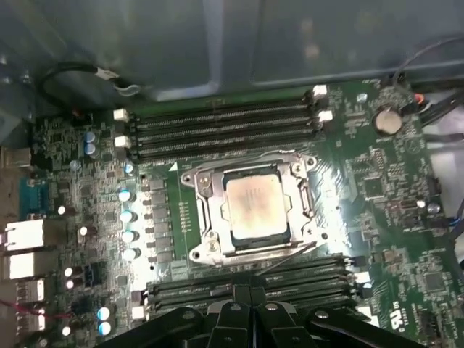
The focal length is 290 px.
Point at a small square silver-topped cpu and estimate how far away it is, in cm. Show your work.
Location: (255, 197)
Endpoints: (252, 176), (260, 237)
Size in pixels = sqrt((260 - 252)^2 + (237 - 176)^2) = 62 px
Real size ≈ 4.4 cm
Depth = focal length * real size / size in pixels = 290 * 4.4 / 62 = 20.6 cm
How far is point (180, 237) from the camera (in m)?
0.209
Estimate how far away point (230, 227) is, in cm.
20.5
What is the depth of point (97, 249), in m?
0.206
